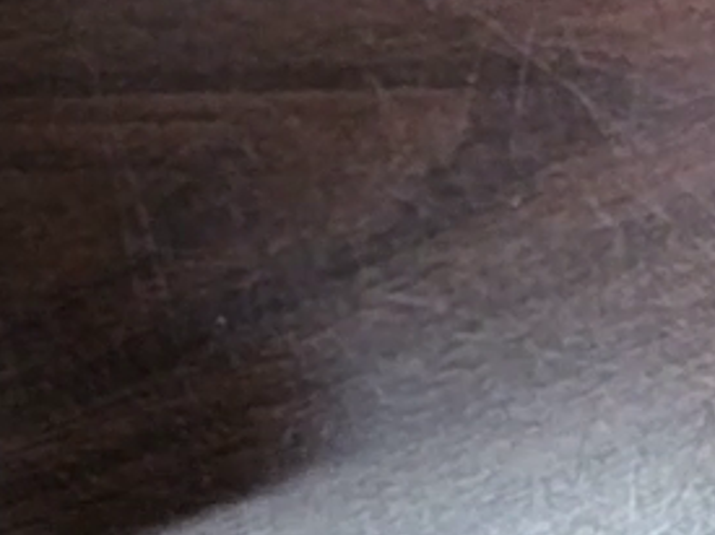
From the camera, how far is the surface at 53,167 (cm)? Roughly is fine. about 10 cm
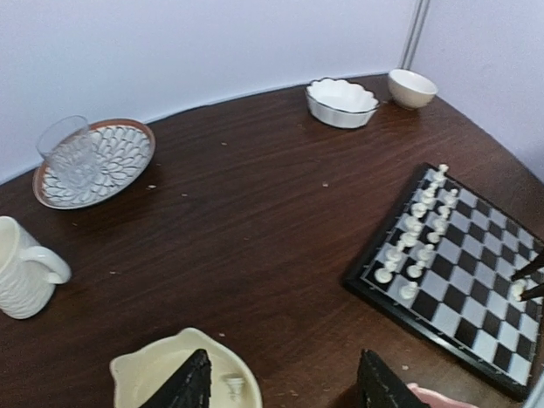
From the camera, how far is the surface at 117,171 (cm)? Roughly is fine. about 41 cm
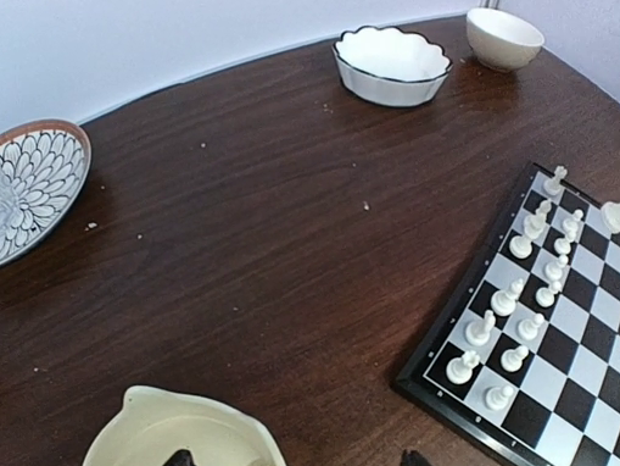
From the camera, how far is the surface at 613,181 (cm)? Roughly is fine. about 40 cm
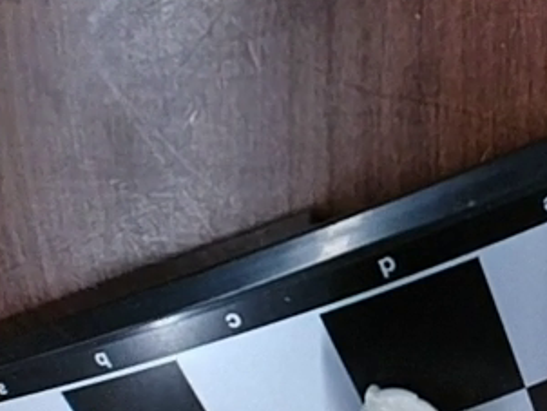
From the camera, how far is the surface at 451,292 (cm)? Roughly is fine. about 11 cm
